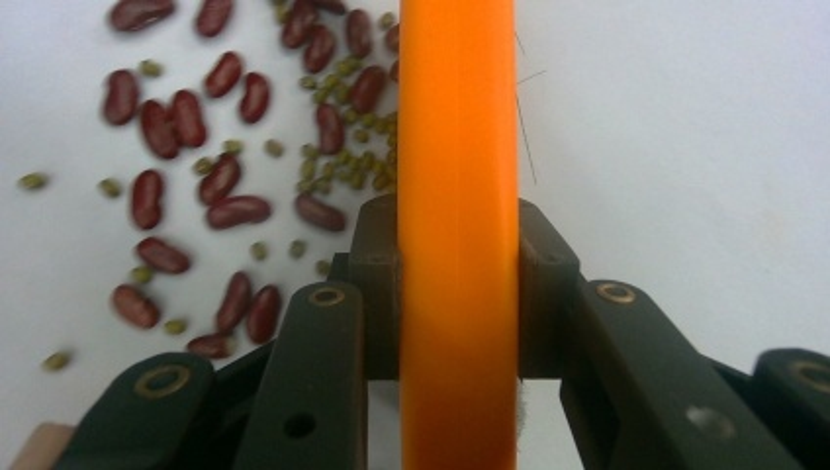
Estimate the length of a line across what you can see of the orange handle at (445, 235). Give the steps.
Actual size ~ 1.9 cm
Opposite edges: (400, 235), (515, 235)
Apparent size = 515 - 400 = 115 px
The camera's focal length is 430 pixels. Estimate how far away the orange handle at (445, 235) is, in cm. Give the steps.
Distance from the camera = focal length * actual size / apparent size = 430 * 1.9 / 115 = 7.1 cm
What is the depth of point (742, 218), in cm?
17.7
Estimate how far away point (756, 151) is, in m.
0.18
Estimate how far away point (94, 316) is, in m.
0.11
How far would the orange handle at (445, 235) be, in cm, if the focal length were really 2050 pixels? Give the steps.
Distance from the camera = focal length * actual size / apparent size = 2050 * 1.9 / 115 = 33.9 cm
